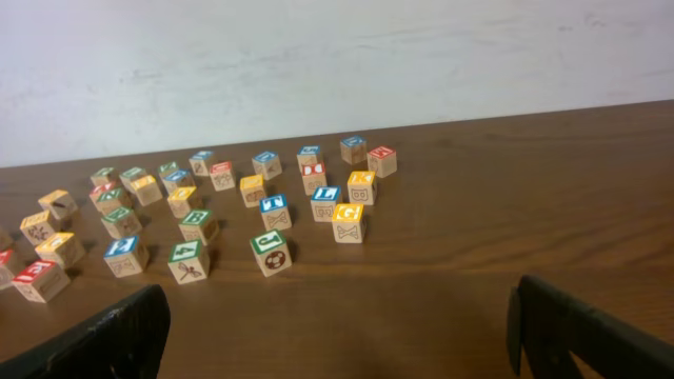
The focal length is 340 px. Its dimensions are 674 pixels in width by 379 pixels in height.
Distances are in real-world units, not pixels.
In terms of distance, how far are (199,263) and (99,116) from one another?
18.99 inches

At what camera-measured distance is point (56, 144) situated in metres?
0.682

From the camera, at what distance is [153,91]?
605mm

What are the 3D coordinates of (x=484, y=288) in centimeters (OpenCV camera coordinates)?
(12.7, 8.5, 28.7)

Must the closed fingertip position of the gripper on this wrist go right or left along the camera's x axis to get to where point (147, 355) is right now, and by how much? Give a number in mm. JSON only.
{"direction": "left", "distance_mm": 46}

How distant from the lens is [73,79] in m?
0.606

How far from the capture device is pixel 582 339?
0.231ft

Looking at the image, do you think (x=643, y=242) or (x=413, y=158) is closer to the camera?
(x=643, y=242)

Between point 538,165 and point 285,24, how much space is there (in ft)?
1.371

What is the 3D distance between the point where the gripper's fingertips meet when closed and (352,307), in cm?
20.8

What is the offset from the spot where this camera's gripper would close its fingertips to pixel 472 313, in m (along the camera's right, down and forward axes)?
(0.110, 0.065, 0.175)

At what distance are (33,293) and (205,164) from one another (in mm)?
258

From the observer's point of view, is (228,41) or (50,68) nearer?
(228,41)

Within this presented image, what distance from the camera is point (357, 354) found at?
25.5 cm

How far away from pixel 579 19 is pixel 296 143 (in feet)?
1.553

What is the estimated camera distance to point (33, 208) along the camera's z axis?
53.6 cm

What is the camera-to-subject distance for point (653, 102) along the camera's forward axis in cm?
54.1

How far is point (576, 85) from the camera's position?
548 millimetres

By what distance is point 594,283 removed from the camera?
27.5 centimetres

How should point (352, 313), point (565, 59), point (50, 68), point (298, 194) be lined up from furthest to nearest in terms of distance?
point (50, 68) → point (565, 59) → point (298, 194) → point (352, 313)

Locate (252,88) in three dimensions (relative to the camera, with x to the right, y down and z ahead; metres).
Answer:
(-0.141, -0.172, 0.590)

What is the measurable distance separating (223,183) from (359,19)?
0.322 meters

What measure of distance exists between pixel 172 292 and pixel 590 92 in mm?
670

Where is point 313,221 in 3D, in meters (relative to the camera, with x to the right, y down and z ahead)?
(-0.024, 0.039, 0.401)

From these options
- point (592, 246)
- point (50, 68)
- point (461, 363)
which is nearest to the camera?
point (461, 363)

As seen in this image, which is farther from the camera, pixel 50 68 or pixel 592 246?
pixel 50 68

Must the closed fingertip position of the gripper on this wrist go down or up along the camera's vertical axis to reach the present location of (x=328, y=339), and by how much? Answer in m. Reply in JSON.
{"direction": "down", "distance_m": 0.085}
